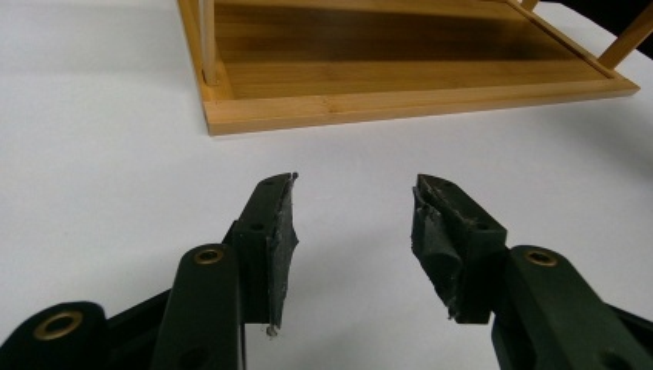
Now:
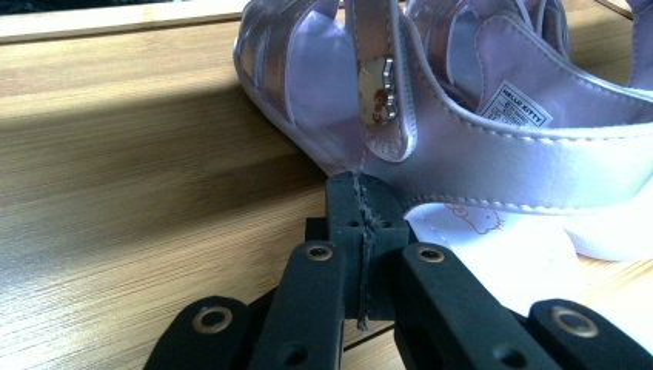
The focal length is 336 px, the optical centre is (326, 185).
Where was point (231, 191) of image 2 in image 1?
out of view
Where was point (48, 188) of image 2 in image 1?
out of view
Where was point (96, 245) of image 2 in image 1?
out of view
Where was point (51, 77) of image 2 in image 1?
out of view
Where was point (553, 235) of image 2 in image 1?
out of view
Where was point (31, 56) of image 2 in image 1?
out of view
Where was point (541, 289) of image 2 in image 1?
out of view
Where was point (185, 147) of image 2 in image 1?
out of view
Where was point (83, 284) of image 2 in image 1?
out of view
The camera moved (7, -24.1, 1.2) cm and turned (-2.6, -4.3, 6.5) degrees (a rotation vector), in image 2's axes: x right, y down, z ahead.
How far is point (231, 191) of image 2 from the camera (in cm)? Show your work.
In image 1: out of view, so can't triangulate
Estimated depth ≈ 12.5 cm
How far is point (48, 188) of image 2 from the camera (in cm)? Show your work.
In image 1: out of view, so can't triangulate
Estimated depth ≈ 11.8 cm
